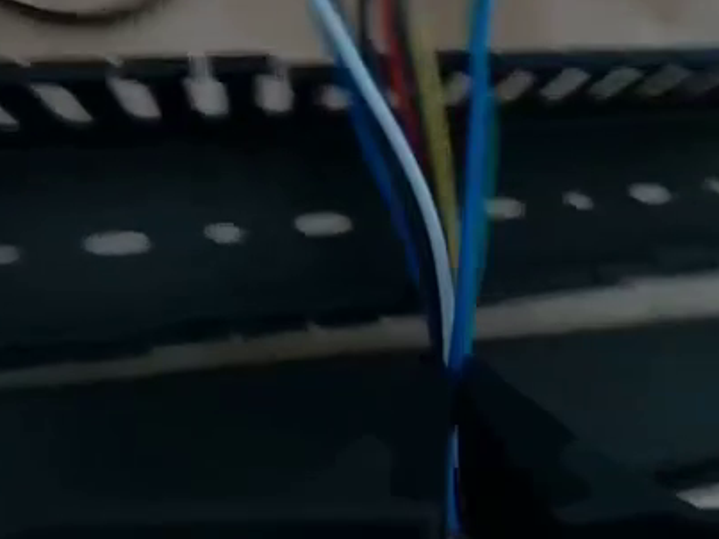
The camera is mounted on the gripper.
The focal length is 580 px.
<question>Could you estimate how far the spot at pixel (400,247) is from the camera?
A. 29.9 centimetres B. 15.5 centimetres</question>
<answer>B. 15.5 centimetres</answer>
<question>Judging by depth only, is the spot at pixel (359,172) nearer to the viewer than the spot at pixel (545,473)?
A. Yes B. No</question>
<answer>B. No</answer>
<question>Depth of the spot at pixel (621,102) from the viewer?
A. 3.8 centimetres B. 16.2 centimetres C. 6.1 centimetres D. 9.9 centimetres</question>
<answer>B. 16.2 centimetres</answer>
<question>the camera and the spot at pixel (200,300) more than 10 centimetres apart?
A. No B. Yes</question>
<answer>B. Yes</answer>
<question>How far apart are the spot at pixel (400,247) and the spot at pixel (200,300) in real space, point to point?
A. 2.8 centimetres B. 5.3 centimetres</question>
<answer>B. 5.3 centimetres</answer>
